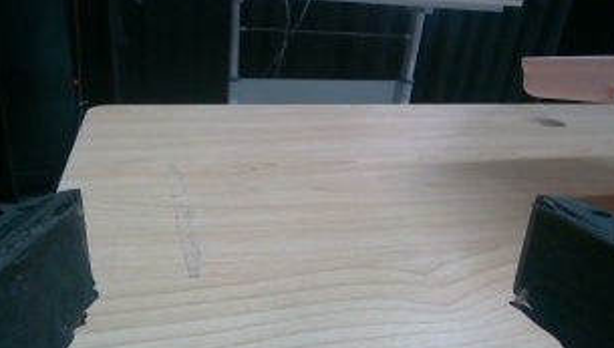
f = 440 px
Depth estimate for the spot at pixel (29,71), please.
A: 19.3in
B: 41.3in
B

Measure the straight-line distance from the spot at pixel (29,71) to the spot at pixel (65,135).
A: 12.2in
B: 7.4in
B

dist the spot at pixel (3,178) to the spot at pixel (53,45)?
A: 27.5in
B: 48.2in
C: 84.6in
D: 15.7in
D

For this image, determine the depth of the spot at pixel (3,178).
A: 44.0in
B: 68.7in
A

